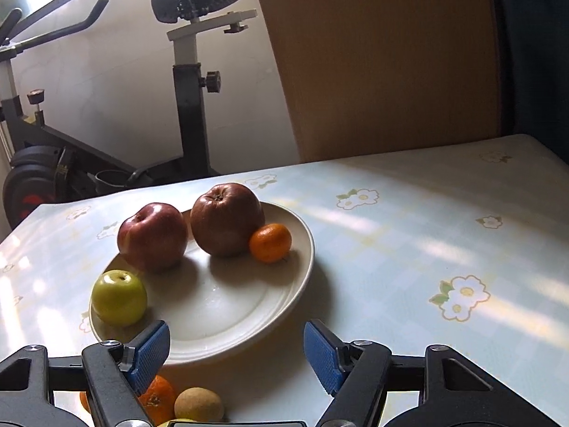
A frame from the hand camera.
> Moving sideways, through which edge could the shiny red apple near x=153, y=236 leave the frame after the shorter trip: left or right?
Left.
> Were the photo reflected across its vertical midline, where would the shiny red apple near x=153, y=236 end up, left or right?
Right.
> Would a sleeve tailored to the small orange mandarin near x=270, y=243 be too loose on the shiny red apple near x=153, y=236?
No.
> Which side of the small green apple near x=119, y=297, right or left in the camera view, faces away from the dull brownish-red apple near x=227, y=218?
Left.
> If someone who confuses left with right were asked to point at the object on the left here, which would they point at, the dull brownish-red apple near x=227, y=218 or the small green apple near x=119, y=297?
The dull brownish-red apple.
